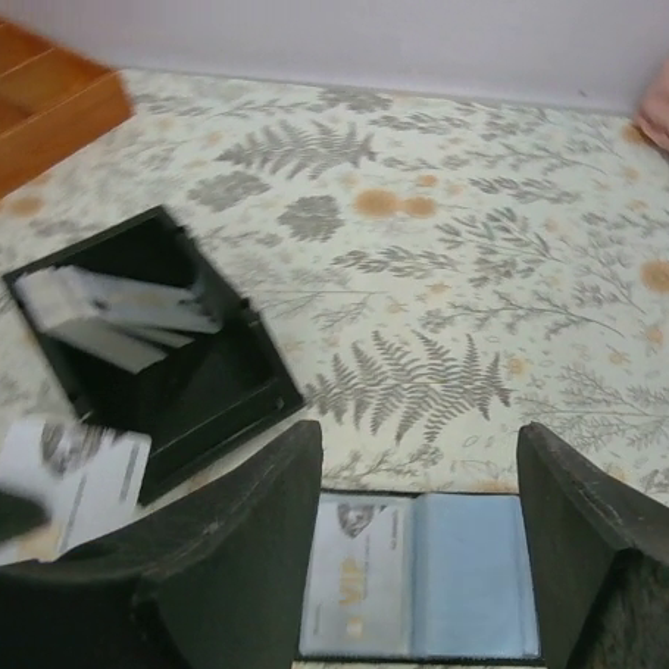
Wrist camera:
[request] Grasp planning: width of the black box at 175,410? (in cm) Roughly is fine. Use a full sentence.
[reply] A grasp on the black box at 175,410 requires a jaw opening of about 12 centimetres.
